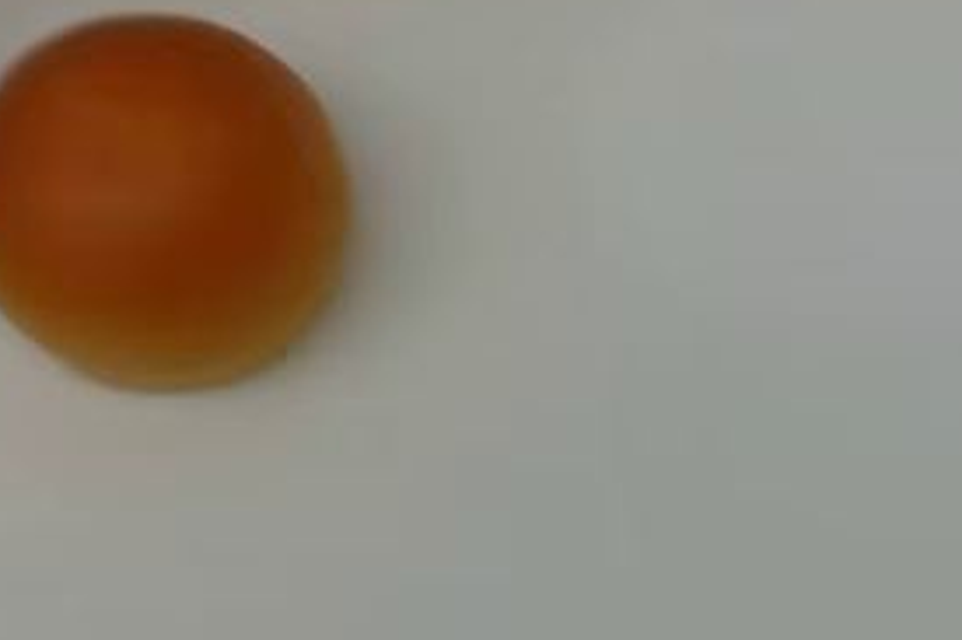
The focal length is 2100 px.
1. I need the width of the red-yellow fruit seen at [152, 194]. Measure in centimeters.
6.4
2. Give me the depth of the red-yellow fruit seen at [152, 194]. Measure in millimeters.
346
